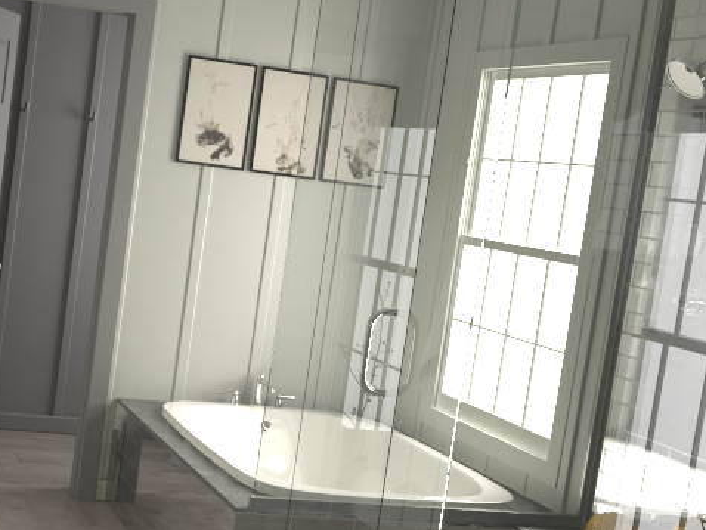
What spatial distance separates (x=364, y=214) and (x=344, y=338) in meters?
0.34

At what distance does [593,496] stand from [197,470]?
1.76m

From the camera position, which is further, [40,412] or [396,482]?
[40,412]

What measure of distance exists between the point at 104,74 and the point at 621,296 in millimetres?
4245

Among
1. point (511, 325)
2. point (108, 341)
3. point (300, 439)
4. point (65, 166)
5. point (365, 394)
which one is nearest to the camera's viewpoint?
point (511, 325)

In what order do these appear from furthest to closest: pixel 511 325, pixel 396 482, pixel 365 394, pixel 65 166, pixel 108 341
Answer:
pixel 65 166 → pixel 108 341 → pixel 365 394 → pixel 396 482 → pixel 511 325

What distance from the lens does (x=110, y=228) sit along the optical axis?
18.0 feet

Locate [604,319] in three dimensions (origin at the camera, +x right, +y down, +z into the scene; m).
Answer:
(0.57, 0.13, 3.09)

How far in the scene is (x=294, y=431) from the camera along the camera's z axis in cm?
384

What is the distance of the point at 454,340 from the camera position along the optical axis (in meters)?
3.02

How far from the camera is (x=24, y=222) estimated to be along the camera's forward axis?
6660mm

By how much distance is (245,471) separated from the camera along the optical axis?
444 cm

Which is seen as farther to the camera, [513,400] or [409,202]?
[409,202]

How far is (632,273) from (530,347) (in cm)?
30

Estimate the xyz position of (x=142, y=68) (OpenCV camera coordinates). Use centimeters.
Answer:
(-89, -83, 548)

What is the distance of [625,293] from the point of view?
3.10m

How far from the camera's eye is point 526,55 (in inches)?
116

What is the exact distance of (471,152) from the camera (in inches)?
120

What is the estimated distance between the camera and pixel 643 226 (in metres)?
3.10

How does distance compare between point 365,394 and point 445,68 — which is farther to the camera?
point 365,394

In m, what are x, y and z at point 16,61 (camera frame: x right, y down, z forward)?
(-1.71, -1.05, 6.56)

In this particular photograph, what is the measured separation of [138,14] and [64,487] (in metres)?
2.12

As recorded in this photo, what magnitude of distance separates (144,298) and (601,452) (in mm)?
2905
